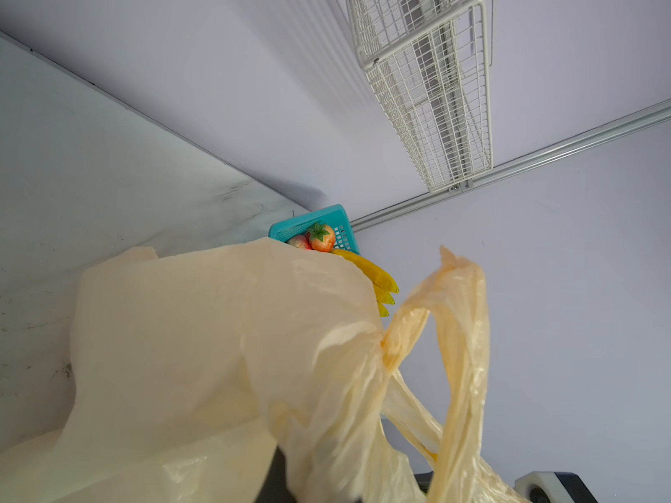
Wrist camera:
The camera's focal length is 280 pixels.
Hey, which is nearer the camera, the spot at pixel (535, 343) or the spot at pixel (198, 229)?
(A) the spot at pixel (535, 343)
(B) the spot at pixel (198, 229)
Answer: B
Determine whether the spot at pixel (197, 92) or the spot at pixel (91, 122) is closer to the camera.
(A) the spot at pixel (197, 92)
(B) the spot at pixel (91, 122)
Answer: B
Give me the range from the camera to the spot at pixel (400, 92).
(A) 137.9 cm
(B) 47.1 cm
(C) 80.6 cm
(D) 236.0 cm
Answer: B
